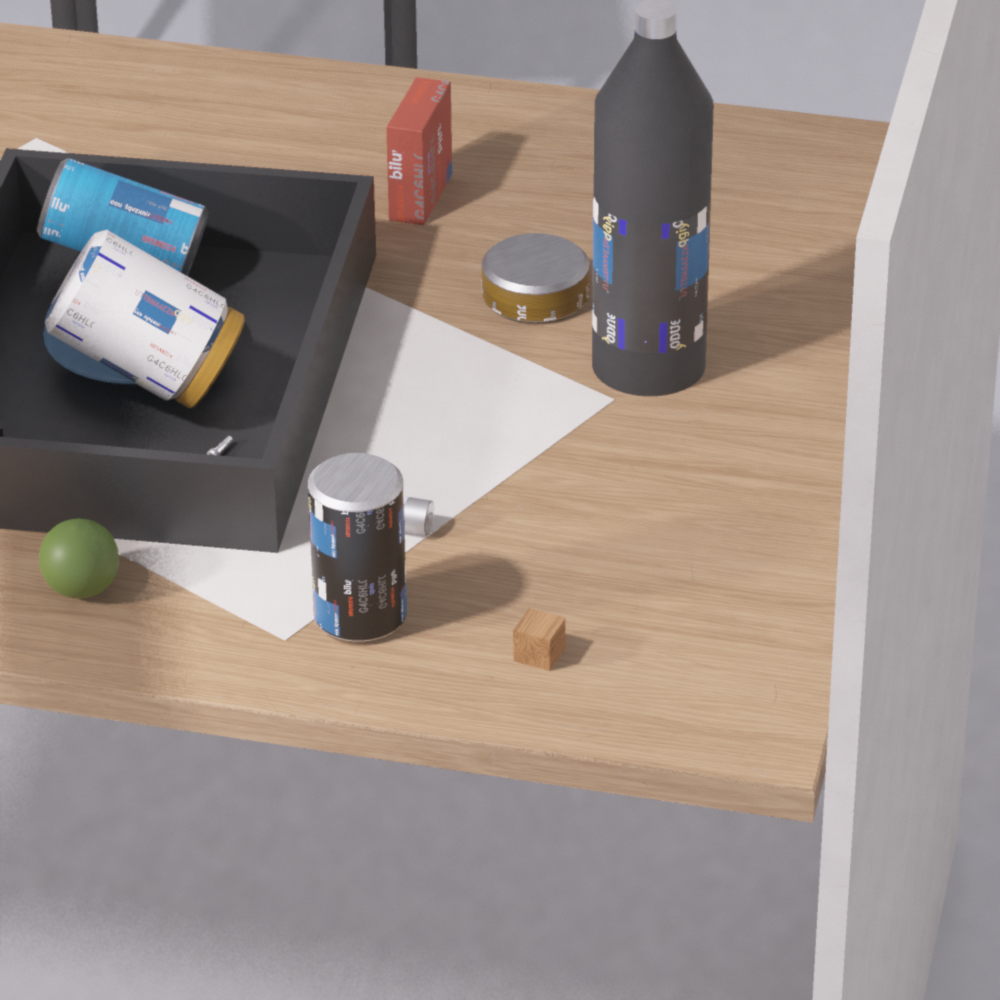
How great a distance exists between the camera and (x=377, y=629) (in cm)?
270.1

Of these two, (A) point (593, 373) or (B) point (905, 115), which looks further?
(A) point (593, 373)

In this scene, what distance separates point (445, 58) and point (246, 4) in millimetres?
299

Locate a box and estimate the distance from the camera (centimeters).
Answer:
(419, 150), 310.6 centimeters

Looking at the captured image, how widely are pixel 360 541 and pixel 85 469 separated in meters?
0.24

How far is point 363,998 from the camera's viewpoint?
11.697 ft

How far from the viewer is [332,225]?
3.09 meters

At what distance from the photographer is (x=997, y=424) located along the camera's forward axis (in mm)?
4294

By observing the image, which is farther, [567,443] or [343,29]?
[343,29]

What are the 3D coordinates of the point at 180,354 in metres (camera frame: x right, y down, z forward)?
(-0.235, -0.107, 2.850)

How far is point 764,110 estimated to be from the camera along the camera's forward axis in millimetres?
3292

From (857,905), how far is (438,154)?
0.79 m

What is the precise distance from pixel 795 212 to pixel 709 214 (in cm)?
28.3

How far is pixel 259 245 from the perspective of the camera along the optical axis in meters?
3.11

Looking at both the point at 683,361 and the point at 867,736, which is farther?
the point at 683,361

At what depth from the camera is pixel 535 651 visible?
2679 mm

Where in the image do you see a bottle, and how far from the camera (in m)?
(651, 214), 2.854 m

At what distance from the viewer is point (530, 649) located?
2680 millimetres

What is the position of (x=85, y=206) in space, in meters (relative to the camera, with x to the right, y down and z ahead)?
(-0.323, -0.228, 3.012)
